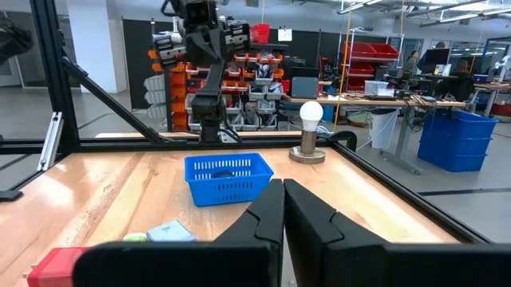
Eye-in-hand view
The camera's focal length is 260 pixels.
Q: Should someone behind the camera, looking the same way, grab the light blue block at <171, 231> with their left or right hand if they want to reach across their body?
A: Right.
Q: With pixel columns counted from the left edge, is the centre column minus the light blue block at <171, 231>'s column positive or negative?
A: Positive.
